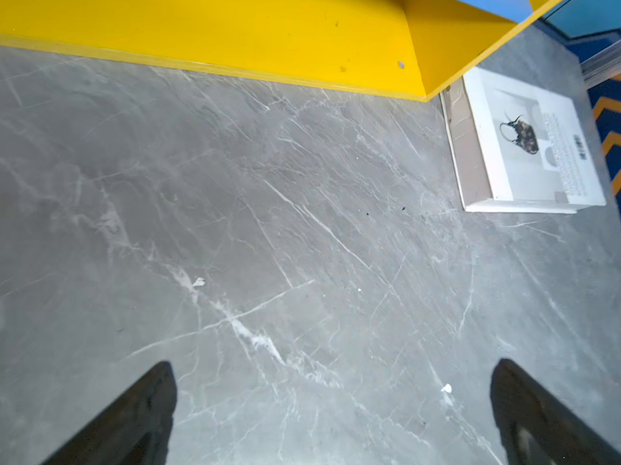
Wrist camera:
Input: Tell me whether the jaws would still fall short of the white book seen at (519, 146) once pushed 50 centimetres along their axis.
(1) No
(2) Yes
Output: 1
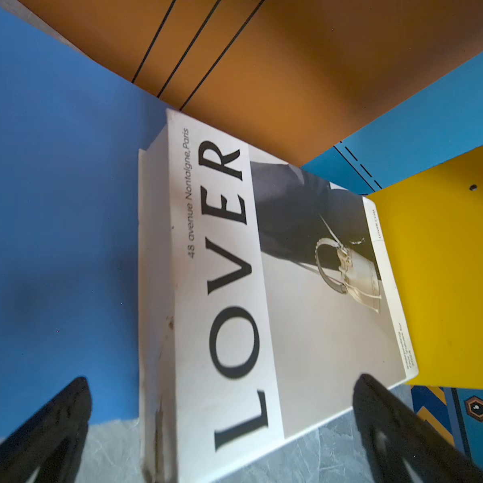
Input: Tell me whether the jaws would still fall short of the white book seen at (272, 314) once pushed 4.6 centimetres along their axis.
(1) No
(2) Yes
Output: 2
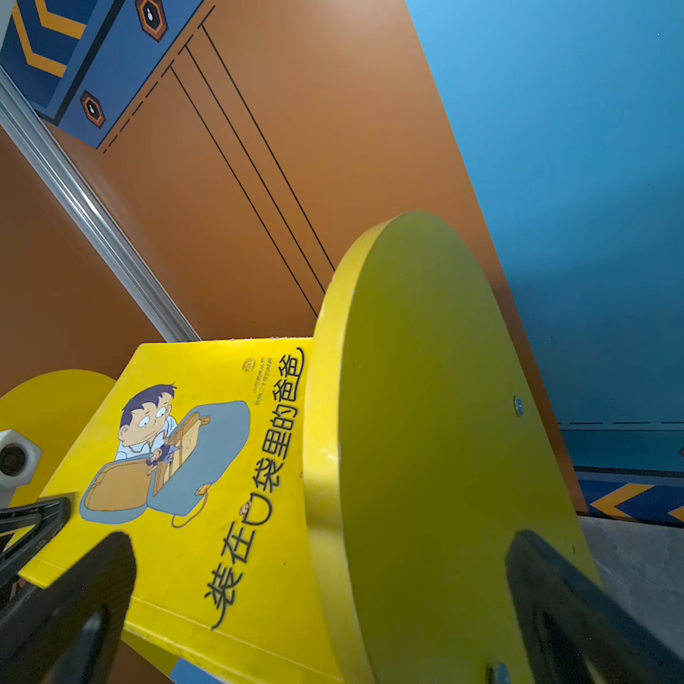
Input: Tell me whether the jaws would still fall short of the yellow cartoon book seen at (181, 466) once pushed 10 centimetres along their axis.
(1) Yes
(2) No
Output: 2
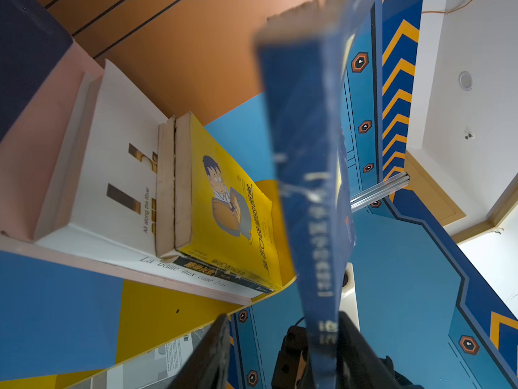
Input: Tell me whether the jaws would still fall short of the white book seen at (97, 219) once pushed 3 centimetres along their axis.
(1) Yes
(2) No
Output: 1
